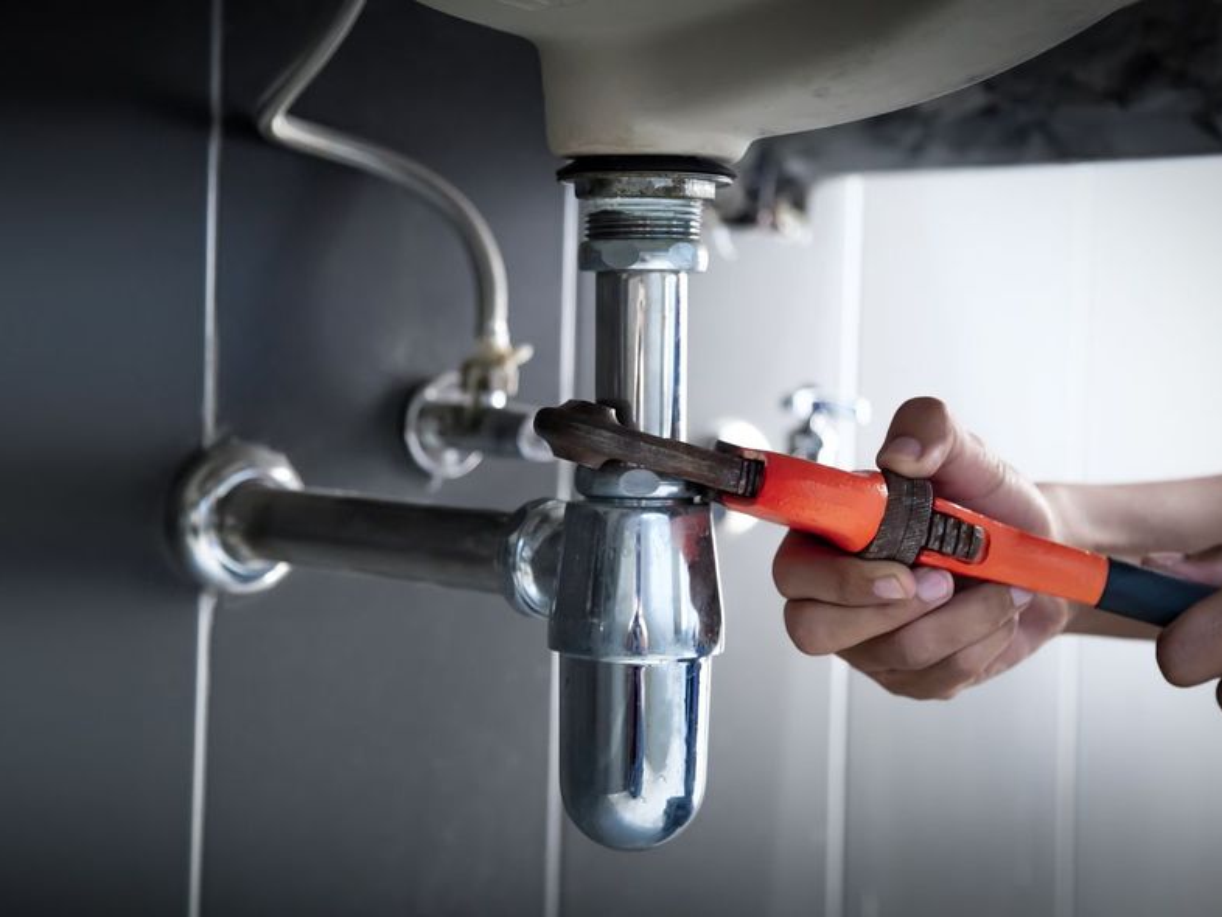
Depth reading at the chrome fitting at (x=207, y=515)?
Approx. 1026 mm
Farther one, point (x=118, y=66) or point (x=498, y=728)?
Point (x=498, y=728)
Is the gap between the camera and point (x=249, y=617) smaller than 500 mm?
No
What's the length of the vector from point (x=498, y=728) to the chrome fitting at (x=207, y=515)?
Approx. 268 mm
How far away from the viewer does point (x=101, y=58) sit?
Approx. 981 mm
